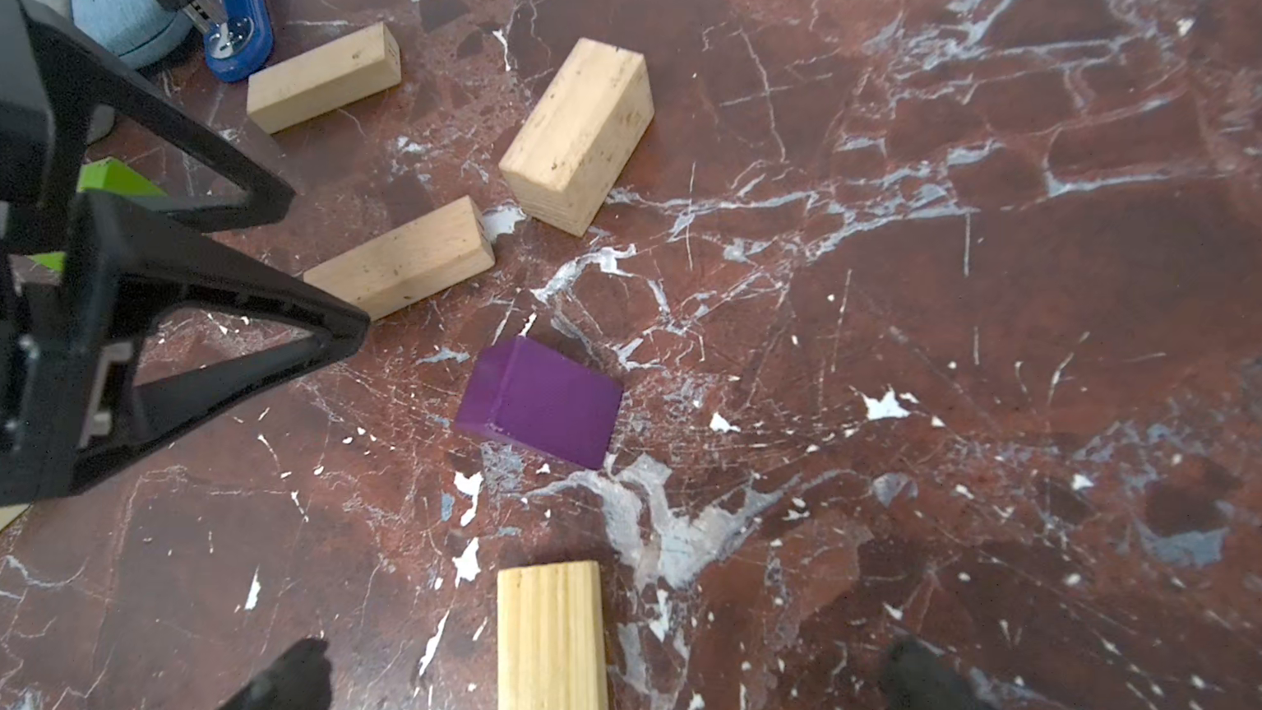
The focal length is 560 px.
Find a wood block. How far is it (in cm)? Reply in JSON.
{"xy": [567, 154], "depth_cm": 19.8}
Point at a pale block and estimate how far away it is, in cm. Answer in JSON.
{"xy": [343, 71], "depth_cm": 26.6}
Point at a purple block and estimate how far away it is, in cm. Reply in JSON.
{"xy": [540, 401], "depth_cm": 17.8}
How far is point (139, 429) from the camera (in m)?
0.14
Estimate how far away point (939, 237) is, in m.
0.19
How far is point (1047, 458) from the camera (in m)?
0.16
